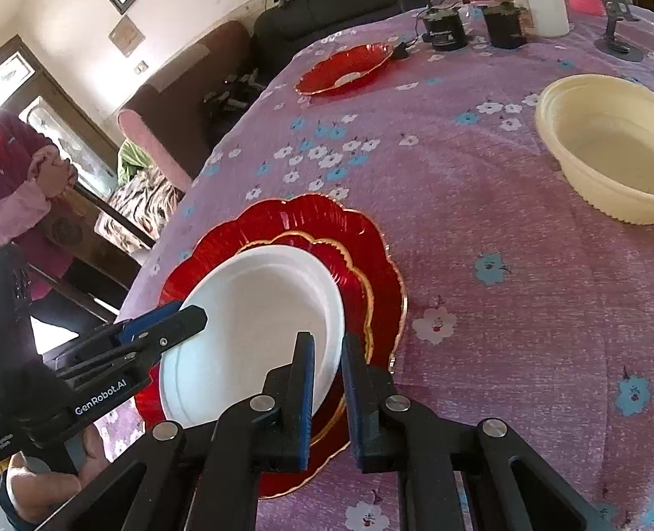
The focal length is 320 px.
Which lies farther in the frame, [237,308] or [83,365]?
[237,308]

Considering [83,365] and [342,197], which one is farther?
[342,197]

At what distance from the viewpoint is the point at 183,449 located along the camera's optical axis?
0.202 ft

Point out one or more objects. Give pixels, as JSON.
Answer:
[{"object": "cream bowl", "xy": [621, 152]}]

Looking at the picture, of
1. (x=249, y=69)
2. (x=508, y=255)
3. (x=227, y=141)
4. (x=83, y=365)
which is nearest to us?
(x=83, y=365)

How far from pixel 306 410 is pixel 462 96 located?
0.333 m

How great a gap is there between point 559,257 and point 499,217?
5.1cm

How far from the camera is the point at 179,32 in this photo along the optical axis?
156.1 centimetres

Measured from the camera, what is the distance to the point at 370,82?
0.380 meters

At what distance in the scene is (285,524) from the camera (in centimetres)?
13.4

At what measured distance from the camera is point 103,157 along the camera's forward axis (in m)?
2.476

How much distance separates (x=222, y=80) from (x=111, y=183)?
6.935 feet

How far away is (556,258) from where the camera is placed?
15.5 centimetres

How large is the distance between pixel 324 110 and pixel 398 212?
0.234 metres

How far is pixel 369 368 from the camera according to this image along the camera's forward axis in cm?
9.7

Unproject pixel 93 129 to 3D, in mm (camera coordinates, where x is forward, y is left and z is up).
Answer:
(2335, 2372, 1374)

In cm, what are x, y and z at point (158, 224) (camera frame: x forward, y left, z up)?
(163.2, 97.5, 23.1)

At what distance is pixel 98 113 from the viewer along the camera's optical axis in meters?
2.276
